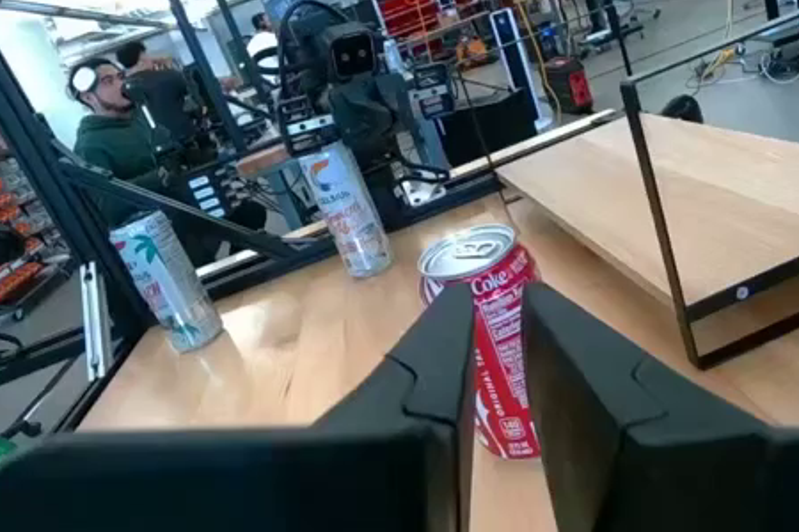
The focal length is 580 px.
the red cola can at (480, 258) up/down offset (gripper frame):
down 7 centimetres
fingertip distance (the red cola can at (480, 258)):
18 centimetres
